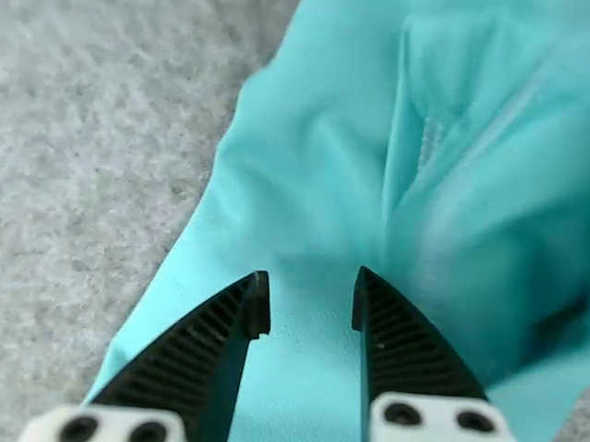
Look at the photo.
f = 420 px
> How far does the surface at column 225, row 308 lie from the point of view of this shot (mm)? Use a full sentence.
The surface at column 225, row 308 lies at roughly 113 mm from the camera.
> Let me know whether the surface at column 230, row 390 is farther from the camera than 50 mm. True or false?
True
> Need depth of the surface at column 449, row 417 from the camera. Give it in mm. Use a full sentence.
The photo places the surface at column 449, row 417 at a depth of 74 mm.
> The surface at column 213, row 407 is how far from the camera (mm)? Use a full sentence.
The surface at column 213, row 407 has a depth from the camera of 88 mm.
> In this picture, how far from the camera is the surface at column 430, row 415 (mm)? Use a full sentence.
The distance from the camera to the surface at column 430, row 415 is 74 mm.
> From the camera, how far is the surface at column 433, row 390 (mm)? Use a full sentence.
The camera depth at the surface at column 433, row 390 is 83 mm.
